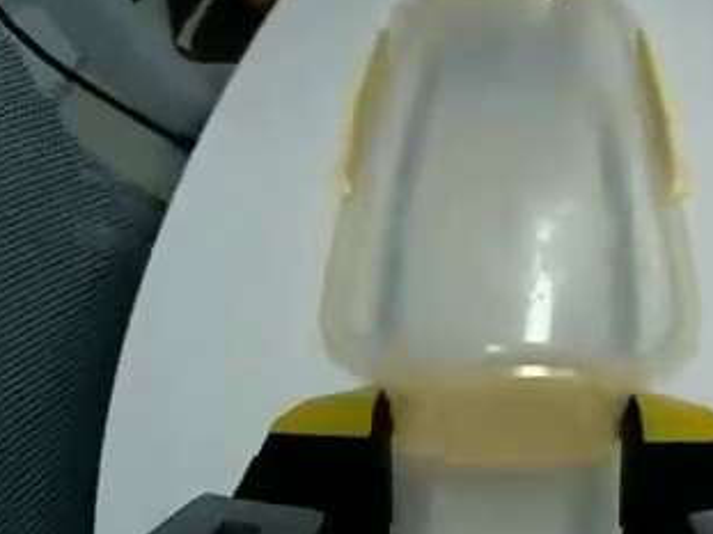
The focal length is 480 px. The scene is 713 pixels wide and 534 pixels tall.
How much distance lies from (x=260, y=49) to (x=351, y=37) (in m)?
0.07

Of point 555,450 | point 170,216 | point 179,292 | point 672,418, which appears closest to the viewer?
point 672,418

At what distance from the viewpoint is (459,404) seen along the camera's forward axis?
0.384 feet

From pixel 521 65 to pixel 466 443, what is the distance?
13.4 cm

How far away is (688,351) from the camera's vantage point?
162 mm

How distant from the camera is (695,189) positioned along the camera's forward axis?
0.19m

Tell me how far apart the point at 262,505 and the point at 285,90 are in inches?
10.27

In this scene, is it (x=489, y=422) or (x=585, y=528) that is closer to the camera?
(x=489, y=422)

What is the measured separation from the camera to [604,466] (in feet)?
0.52

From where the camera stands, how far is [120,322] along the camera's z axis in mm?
284

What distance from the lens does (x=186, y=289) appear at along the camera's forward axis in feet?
0.80

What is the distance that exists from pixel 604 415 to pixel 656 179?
80 millimetres

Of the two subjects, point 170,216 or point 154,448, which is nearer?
point 154,448

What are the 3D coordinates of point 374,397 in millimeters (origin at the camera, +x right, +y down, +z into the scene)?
(3, 31, 113)

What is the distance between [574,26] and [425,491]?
196 millimetres

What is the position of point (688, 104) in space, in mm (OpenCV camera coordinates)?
(177, -86, 206)

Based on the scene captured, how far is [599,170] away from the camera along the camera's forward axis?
5.53 inches

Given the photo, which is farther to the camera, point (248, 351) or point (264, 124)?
point (264, 124)

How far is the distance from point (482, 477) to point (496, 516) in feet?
0.06

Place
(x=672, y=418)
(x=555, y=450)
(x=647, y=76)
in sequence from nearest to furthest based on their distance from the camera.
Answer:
(x=672, y=418) → (x=555, y=450) → (x=647, y=76)

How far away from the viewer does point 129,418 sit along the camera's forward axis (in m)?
0.22

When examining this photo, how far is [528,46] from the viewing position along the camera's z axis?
164 millimetres

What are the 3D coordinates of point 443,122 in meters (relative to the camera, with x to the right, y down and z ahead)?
(0.030, -0.051, 0.165)
